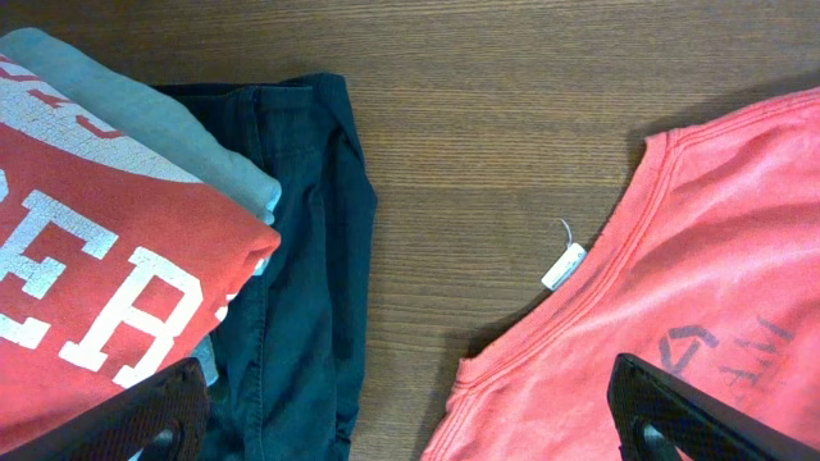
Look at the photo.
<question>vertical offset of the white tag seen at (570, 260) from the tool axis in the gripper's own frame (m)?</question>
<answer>0.055 meters down</answer>
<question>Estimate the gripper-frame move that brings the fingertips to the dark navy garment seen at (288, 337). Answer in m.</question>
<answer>0.066 meters to the left, then 0.077 meters down, then 0.105 meters forward</answer>
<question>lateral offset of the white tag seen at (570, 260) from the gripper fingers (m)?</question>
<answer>0.097 meters to the right</answer>
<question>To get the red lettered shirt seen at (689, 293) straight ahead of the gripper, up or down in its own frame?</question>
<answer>down</answer>
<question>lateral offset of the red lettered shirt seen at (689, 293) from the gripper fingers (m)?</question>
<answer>0.164 meters to the right</answer>
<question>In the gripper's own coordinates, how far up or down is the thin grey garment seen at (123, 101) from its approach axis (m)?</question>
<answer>0.041 meters up</answer>
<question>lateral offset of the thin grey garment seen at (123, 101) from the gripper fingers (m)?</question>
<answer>0.141 meters to the left</answer>
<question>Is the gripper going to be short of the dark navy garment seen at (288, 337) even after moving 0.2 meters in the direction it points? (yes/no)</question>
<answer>no</answer>
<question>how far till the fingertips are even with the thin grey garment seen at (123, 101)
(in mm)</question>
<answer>137 millimeters</answer>
